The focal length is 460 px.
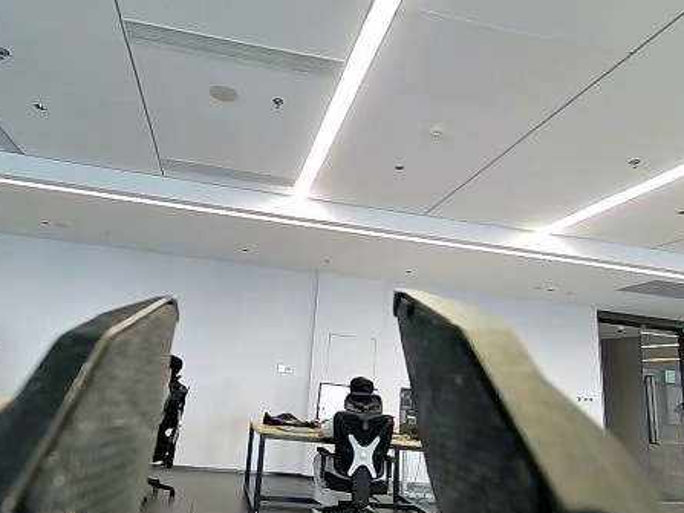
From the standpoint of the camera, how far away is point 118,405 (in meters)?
0.07

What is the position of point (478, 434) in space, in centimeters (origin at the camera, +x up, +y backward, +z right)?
(-2.5, -6.8, 1.9)

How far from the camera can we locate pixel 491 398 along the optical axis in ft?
0.22

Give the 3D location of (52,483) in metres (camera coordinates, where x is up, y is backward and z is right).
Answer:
(-0.027, -0.053, -0.035)

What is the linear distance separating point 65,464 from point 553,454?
0.06 m

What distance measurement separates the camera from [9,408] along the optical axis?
6.0 centimetres

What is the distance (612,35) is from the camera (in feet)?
6.39

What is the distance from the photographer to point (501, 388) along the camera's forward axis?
6.6cm

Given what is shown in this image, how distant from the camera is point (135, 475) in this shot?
0.07 m

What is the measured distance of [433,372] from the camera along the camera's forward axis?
8.1 centimetres

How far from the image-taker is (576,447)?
62 mm

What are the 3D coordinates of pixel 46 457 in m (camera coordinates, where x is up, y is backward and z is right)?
(-0.024, -0.052, -0.035)

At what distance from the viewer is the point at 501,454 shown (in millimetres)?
64
